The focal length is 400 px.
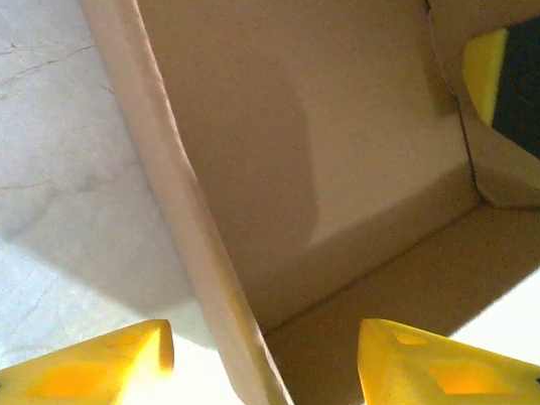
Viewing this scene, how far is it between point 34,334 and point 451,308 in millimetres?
132

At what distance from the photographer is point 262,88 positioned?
0.142 metres

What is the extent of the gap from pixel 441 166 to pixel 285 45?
0.092 metres

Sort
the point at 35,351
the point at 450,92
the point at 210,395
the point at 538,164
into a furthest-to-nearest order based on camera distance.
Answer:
the point at 450,92 → the point at 538,164 → the point at 210,395 → the point at 35,351

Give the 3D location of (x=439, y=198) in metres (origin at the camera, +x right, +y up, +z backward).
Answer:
(0.078, 0.002, -0.182)

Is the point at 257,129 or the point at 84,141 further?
the point at 257,129

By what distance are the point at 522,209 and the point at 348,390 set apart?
117 millimetres

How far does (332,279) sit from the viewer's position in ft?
0.520

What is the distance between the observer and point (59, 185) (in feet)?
0.376

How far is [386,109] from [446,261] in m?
0.067

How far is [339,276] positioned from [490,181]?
8.7 centimetres

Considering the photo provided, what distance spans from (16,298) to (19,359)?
17mm

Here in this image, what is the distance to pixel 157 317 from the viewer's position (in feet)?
0.419

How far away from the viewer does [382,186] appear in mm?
169

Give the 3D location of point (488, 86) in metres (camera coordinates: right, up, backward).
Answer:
(0.081, 0.043, -0.146)

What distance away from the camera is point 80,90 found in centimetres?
11.6

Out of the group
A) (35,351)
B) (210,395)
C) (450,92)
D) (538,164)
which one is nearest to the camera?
(35,351)

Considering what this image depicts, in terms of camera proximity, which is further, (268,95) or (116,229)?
(268,95)

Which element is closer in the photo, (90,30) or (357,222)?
(90,30)

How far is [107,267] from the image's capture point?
4.75 inches

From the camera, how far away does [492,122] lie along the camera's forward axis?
0.490 feet

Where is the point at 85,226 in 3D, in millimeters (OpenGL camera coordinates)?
(-56, -7, -118)

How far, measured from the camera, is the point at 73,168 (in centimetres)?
11.6
